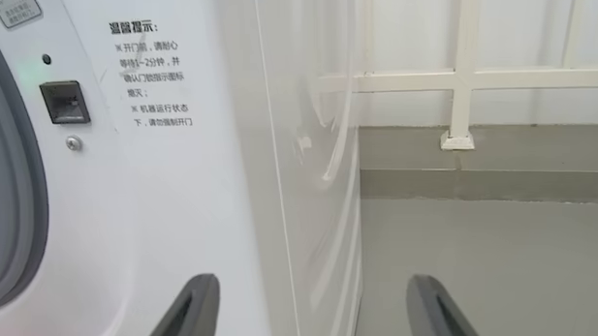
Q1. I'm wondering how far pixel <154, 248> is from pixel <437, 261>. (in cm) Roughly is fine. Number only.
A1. 73

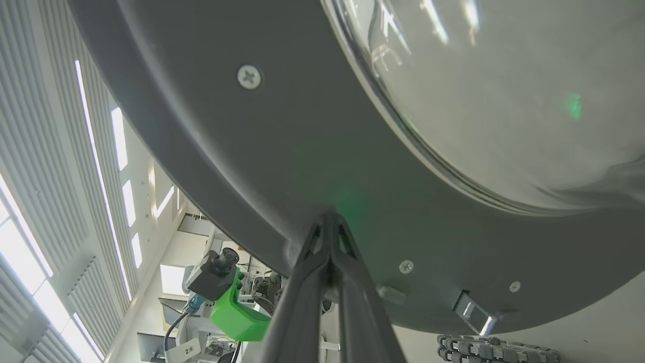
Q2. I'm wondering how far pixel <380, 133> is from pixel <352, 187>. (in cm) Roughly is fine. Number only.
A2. 3

